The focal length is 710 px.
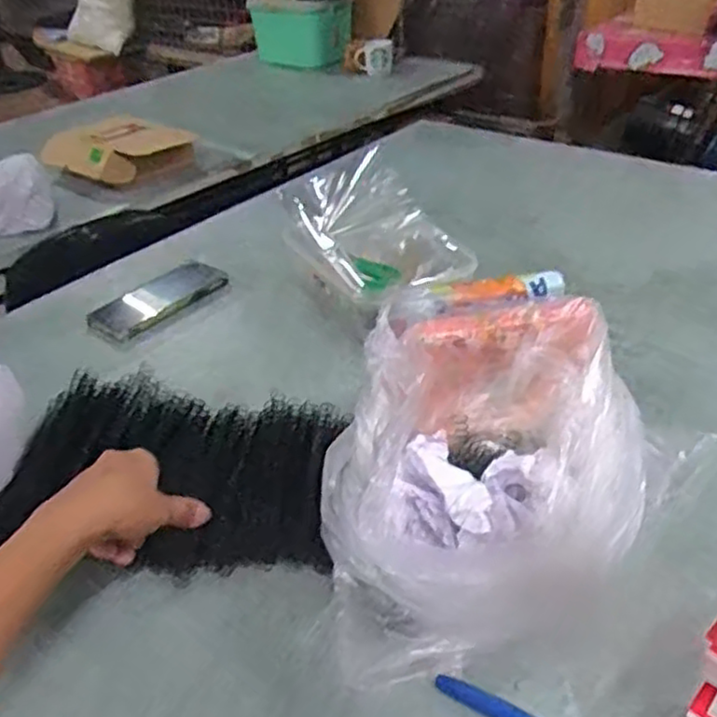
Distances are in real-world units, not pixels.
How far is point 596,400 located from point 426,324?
0.515ft

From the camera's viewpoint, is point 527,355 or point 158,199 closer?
point 527,355

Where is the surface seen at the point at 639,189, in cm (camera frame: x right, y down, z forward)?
(44.5, -26.8, 112.8)

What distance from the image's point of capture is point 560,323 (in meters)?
0.596

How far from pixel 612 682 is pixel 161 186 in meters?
1.501

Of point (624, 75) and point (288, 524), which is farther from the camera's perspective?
point (624, 75)

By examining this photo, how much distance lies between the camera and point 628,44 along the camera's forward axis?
6.570 feet

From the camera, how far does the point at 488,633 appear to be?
0.468m

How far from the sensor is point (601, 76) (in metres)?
2.072

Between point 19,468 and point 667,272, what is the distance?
0.767m

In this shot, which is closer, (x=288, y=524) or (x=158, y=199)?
(x=288, y=524)

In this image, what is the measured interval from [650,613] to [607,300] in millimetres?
432

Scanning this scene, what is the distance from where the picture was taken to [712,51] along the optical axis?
1872 mm

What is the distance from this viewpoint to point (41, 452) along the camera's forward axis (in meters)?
0.605

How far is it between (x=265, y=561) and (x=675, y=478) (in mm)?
333

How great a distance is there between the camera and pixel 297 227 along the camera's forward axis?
0.933 m

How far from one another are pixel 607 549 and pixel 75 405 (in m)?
0.470

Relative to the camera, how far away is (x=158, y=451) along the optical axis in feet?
2.027

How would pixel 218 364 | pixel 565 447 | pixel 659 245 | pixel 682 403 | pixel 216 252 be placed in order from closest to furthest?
pixel 565 447
pixel 682 403
pixel 218 364
pixel 659 245
pixel 216 252

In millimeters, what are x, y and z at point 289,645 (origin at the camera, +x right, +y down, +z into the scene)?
(-49, 202, 502)

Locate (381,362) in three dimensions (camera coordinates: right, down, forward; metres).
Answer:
(0.018, 0.003, 0.546)

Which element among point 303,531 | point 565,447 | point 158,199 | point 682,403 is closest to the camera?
point 565,447

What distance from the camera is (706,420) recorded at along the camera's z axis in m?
0.650
